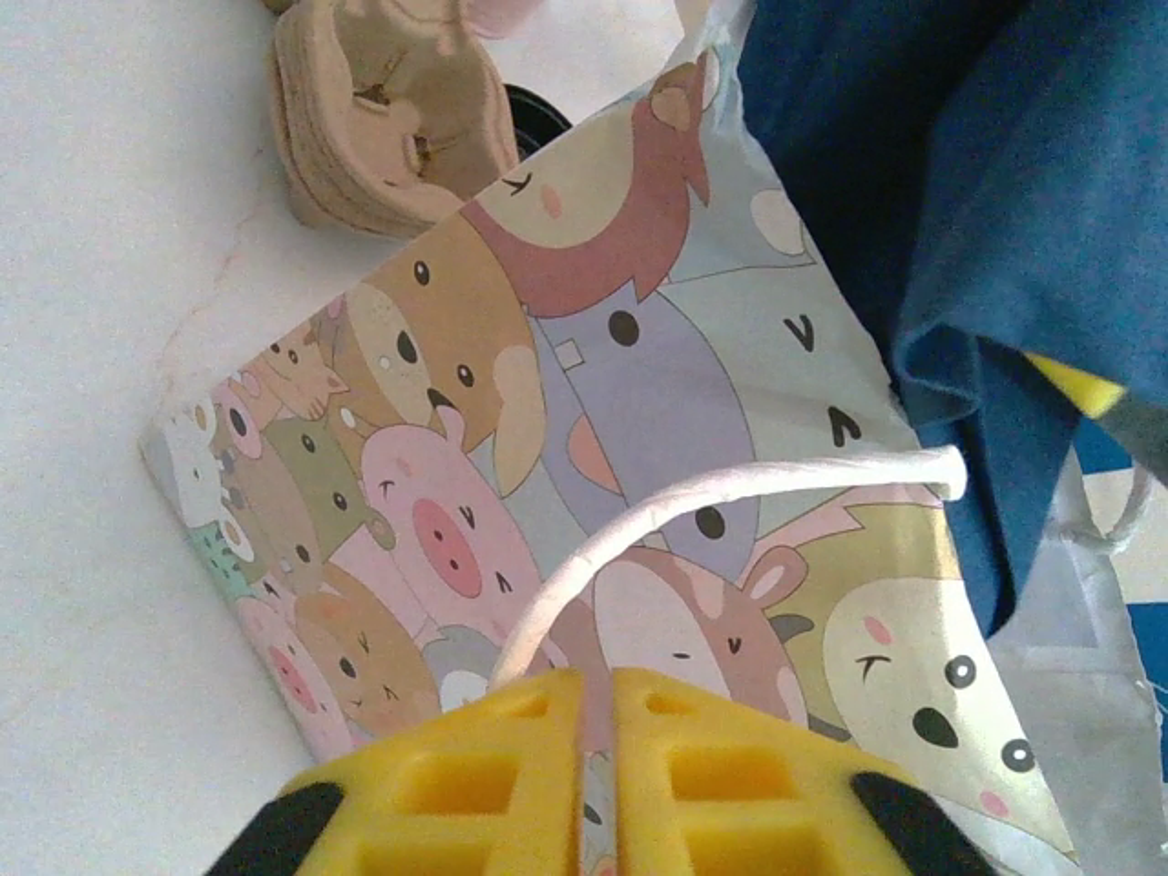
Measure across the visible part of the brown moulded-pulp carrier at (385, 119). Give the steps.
Physical size ≈ 11.0 cm
Opposite edges: (274, 119), (511, 119)
Size in the image = 511 - 274 = 237 px
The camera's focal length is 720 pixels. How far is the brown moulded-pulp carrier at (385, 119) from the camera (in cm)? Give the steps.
Depth = focal length × physical size / size in the image = 720 × 11.0 / 237 = 33.4 cm
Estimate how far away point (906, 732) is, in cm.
11.2
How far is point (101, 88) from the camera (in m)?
0.284
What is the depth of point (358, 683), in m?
0.227
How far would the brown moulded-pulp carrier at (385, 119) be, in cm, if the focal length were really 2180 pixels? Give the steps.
Depth = focal length × physical size / size in the image = 2180 × 11.0 / 237 = 101.2 cm
